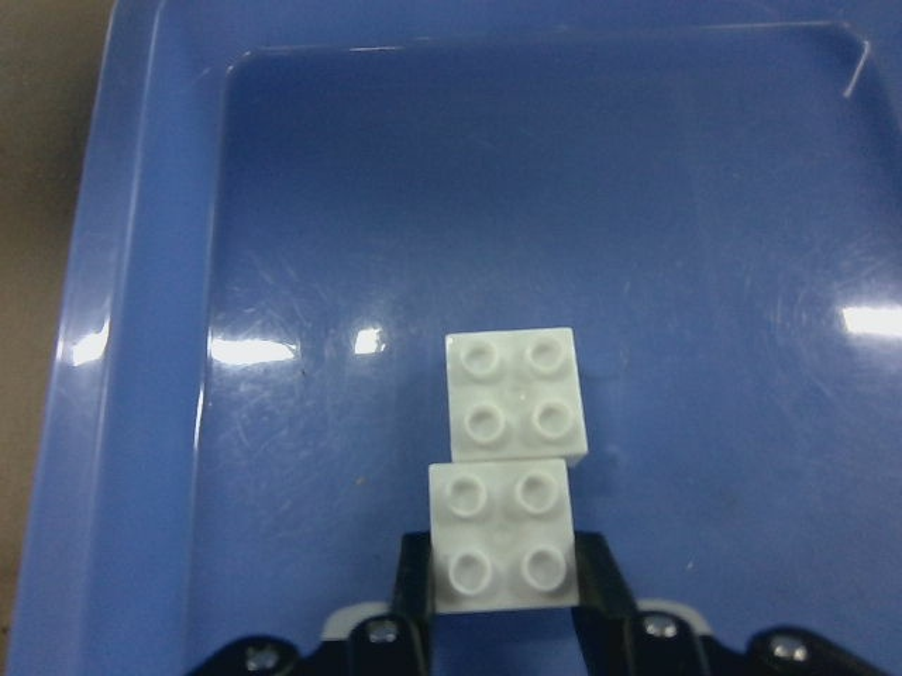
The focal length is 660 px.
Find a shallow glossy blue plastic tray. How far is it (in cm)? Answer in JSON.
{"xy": [333, 183], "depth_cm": 20.5}
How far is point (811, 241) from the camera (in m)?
0.195
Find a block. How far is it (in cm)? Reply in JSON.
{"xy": [499, 514], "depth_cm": 14.8}
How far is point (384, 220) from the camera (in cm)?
20.0
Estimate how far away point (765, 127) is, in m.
0.210
